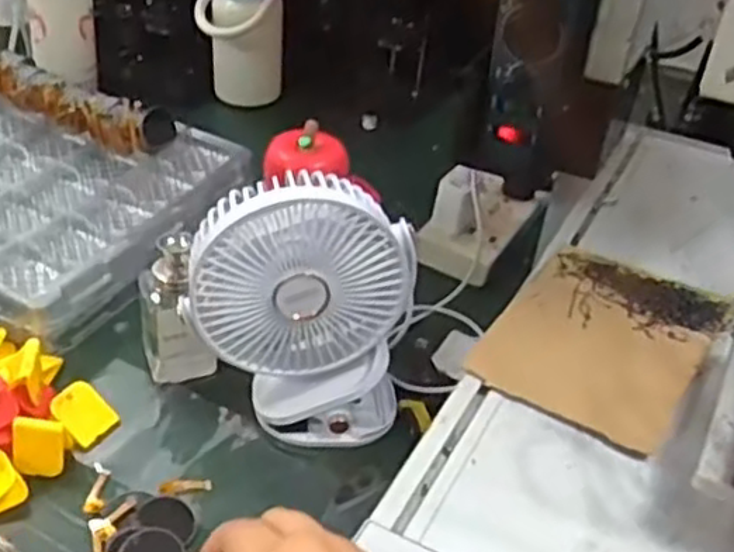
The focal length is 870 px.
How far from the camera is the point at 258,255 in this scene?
56.3 centimetres

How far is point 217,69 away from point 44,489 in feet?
2.043

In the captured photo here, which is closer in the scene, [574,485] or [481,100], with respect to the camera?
[574,485]

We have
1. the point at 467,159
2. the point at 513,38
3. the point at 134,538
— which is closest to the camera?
the point at 134,538

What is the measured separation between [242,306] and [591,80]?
30.7 cm

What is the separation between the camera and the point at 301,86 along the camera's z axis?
118.4 cm

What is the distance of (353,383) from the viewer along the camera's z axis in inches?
25.56

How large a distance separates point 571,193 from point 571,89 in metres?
0.094

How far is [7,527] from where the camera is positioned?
1.837 feet

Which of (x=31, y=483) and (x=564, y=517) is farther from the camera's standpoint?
(x=31, y=483)

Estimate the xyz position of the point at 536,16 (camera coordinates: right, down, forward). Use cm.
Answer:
(11.8, -18.2, 62.3)

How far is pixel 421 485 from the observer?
43.8 cm

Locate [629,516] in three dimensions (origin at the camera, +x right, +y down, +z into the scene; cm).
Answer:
(12.9, 11.8, 43.1)

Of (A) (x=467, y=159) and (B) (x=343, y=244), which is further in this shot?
(A) (x=467, y=159)

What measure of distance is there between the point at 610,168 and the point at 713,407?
30.1 cm

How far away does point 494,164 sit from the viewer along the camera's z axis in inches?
28.24

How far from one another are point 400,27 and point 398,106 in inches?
4.39

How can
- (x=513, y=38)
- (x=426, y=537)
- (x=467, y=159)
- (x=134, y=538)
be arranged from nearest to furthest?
(x=426, y=537) → (x=134, y=538) → (x=513, y=38) → (x=467, y=159)

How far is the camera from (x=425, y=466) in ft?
1.474

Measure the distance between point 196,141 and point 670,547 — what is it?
0.621m

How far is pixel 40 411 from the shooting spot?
0.615 m

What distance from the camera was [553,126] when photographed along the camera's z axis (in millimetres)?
662

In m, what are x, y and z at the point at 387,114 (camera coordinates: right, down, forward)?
(0.025, -0.210, 1.141)
